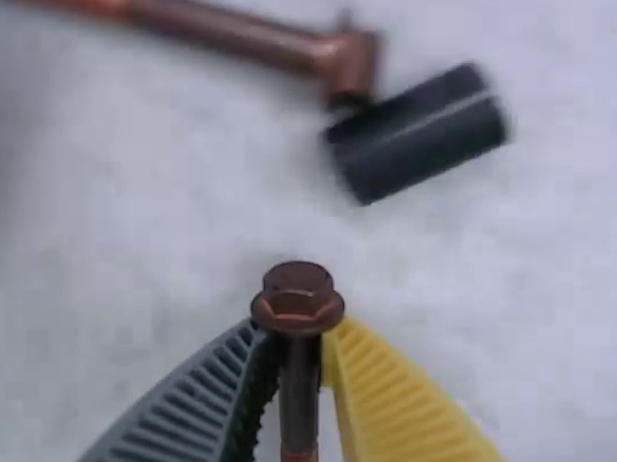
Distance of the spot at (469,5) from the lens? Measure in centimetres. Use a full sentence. Along the camera's viewing axis, the spot at (469,5) is 11.6 centimeters out.
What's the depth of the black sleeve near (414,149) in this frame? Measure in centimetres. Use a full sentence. Relative to the camera, the black sleeve near (414,149) sits at a depth of 11.9 centimeters.
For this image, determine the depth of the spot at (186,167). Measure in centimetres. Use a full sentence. The camera sees the spot at (186,167) at a depth of 13.3 centimeters.
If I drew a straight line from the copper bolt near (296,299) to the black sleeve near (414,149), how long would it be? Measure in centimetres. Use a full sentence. A straight line from the copper bolt near (296,299) to the black sleeve near (414,149) would be 4.4 centimeters long.
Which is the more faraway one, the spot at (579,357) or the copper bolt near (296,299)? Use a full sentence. Between the spot at (579,357) and the copper bolt near (296,299), the more distant from the lens is the spot at (579,357).
